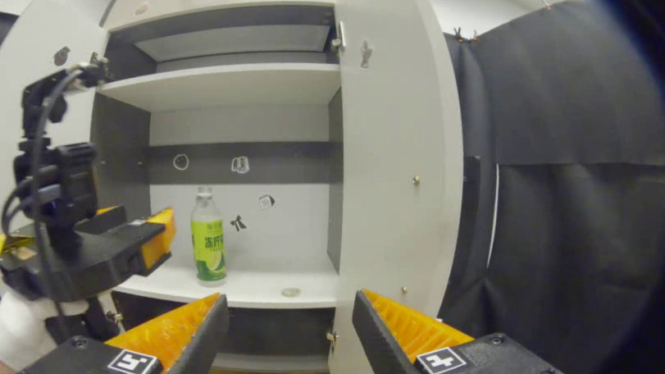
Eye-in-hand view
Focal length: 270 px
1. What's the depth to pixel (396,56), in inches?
I'd estimate 8.1 in.
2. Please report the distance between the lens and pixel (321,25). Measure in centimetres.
46.4 cm, roughly.
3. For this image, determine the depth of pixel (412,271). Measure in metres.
Looks like 0.199 m.
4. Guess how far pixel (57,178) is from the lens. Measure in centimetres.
Pixel (57,178) sits about 9.1 cm away.
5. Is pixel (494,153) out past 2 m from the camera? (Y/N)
N
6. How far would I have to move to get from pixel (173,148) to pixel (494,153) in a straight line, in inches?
That's roughly 46.0 in.
